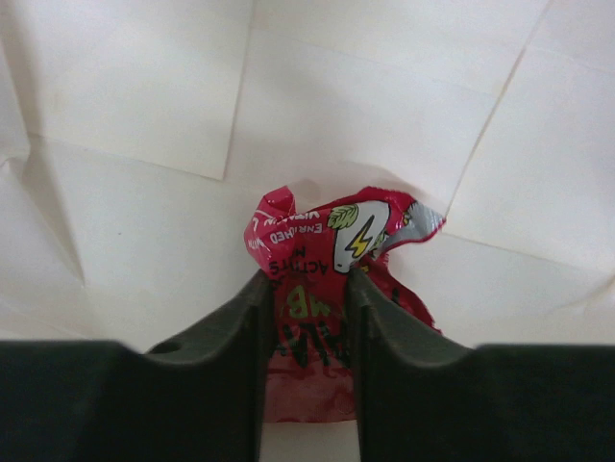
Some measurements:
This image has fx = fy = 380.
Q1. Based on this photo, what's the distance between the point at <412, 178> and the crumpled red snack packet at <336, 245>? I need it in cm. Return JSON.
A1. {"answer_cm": 4.9}

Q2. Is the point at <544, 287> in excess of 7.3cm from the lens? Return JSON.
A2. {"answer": true}

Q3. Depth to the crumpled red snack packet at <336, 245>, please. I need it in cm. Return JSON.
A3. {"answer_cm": 13.3}

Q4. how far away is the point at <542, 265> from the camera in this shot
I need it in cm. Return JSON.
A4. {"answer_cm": 16.4}

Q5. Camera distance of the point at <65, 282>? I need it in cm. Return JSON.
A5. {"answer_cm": 14.5}

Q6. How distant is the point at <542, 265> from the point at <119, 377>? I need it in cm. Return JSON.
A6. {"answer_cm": 17.6}

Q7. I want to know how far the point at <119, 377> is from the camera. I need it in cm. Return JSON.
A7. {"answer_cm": 3.3}

